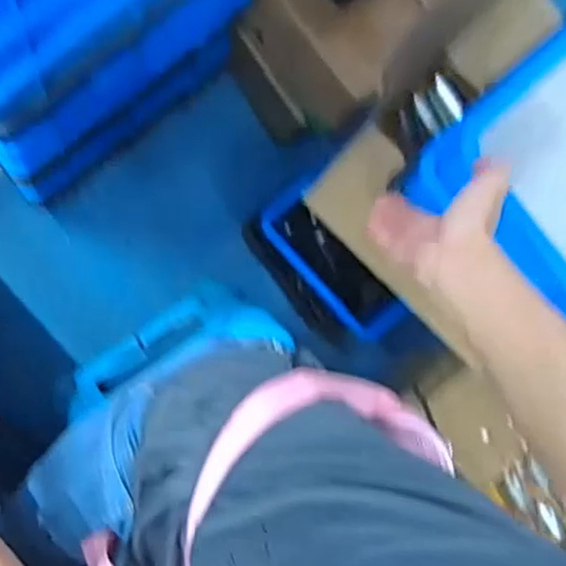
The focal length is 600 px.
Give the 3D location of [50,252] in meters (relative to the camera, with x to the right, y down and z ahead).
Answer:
(-0.453, -0.060, 1.139)

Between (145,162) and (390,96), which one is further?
(145,162)

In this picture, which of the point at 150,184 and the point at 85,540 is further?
the point at 150,184

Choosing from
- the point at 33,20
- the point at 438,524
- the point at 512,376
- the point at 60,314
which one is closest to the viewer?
the point at 438,524

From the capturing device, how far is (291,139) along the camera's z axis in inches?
45.96

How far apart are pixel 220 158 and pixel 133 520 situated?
82.0 centimetres

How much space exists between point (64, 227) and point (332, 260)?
0.50 meters

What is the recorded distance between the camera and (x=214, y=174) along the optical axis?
46.81 inches

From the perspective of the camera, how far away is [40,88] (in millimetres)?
653

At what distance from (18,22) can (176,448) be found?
0.39 metres

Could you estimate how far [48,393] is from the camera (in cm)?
114.4

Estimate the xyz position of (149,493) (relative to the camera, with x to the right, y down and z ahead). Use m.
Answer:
(-0.112, 0.179, 0.479)

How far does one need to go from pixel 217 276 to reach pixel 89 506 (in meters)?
0.76

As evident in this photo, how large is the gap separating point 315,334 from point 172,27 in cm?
55.4

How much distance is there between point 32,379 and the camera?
1.14 metres

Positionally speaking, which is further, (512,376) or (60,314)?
(60,314)

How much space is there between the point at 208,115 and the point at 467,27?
1.433 ft

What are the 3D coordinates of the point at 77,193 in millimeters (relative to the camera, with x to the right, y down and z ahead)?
(-386, -165, 1126)

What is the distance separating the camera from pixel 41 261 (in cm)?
113.5

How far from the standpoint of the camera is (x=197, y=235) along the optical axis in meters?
1.21

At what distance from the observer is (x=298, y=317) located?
1.22 metres

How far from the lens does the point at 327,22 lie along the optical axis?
96.7 cm

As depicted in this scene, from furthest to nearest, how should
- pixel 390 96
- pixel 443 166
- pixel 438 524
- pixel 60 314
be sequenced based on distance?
pixel 60 314 → pixel 390 96 → pixel 443 166 → pixel 438 524
